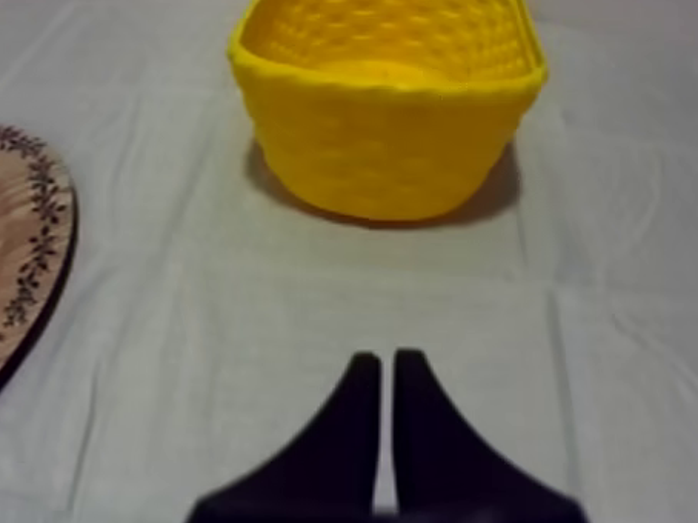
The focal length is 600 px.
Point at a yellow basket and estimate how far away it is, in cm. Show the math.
Position in the image: (374, 126)
Endpoints: (243, 94), (535, 94)
Size in the image = 535 - 243 = 292 px
Real size ≈ 15.6 cm
Depth = focal length * real size / size in the image = 600 * 15.6 / 292 = 32.1 cm
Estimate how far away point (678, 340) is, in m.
0.334
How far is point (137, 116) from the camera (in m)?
0.419
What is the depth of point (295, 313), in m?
0.317
